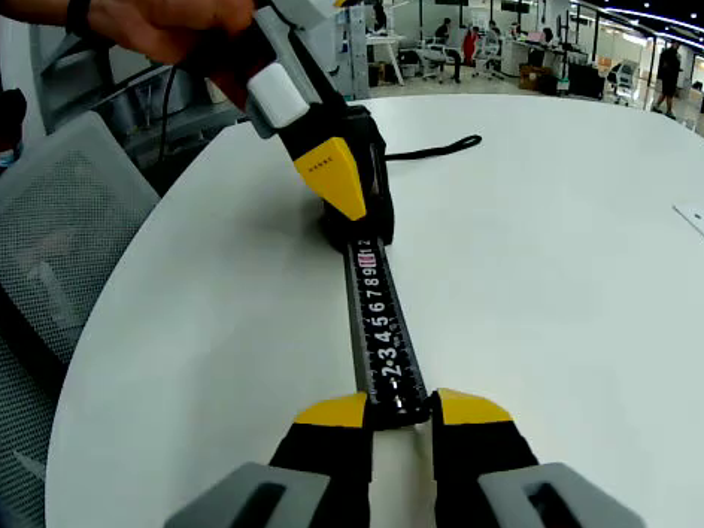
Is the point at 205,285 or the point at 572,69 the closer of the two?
the point at 205,285

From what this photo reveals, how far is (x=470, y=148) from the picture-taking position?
32.6 cm

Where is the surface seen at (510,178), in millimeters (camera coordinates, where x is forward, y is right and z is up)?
(267, 151, 82)

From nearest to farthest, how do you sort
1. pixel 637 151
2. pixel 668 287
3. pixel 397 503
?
pixel 397 503 < pixel 668 287 < pixel 637 151

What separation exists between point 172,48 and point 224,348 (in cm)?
18.2

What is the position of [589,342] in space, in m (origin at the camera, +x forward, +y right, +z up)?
(0.133, 0.128, -0.046)

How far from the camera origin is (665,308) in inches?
5.12

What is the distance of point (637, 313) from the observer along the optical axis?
13.5 centimetres

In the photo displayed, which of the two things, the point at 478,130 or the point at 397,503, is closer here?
the point at 397,503

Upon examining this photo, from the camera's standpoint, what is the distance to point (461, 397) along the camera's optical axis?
0.095 metres

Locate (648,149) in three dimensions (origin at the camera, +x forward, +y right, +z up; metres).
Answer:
(0.307, 0.460, 0.178)

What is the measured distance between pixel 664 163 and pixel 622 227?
265 mm

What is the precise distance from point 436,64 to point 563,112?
452.7 centimetres

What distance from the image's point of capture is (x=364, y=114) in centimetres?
18.8

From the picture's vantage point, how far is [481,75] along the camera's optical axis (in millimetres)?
4240

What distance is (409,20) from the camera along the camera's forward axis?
14.532ft

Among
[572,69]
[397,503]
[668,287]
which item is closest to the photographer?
[397,503]

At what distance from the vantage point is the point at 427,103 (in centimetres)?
48.5

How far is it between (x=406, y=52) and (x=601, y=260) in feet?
16.002

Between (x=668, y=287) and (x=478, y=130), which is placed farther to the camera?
(x=478, y=130)

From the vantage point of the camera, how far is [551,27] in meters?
3.506

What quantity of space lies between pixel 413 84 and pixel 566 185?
4355 millimetres

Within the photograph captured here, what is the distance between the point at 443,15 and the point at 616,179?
614.2cm
